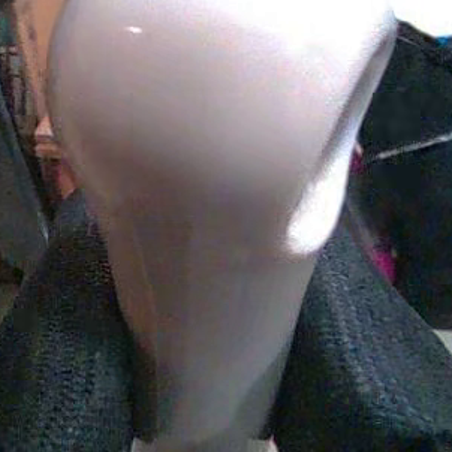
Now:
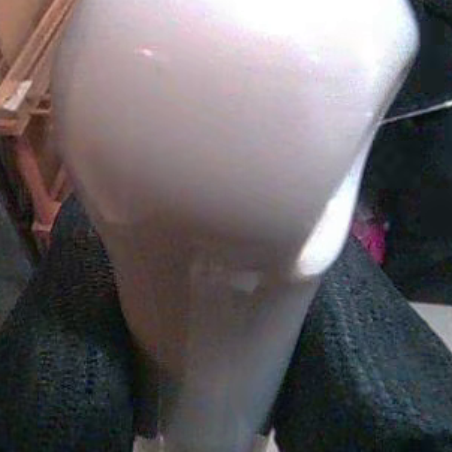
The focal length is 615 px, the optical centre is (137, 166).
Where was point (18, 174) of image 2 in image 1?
[58, 195]
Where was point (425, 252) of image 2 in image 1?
[431, 278]
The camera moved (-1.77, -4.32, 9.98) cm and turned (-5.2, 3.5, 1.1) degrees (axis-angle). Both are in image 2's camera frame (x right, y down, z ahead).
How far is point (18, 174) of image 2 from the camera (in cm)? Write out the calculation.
Same point in image 1: (58, 195)
Lens distortion: small
Without the rotation = (58, 195) rotated by (5.2, -3.5, -1.1) degrees = (20, 141)
Disparity in y = 141 - 174 = -33 px
Pixels from centre = 141 - 166 = -25 px
Depth = (focal length * move down - pixels from centre * move ahead) / disparity = (615 * (-4.32) - (-25) * 9.98) / (-33) = (-2656.8 - (-249.5)) / (-33) = -2407.3 / (-33) = 72.9 cm
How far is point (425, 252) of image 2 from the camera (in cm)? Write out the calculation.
Same point in image 1: (431, 278)
Lens distortion: small
Without the rotation = (431, 278) rotated by (5.2, -3.5, -1.1) degrees = (384, 214)
Disparity in x = 384 - 425 = -41 px
Pixels from centre = 384 - 137 = 247 px
Depth = (focal length * move right - pixels from centre * move ahead) / disparity = (615 * (-1.77) - 247 * 9.98) / (-41) = (-1088.55 - 2465.06) / (-41) = -3553.61 / (-41) = 86.7 cm
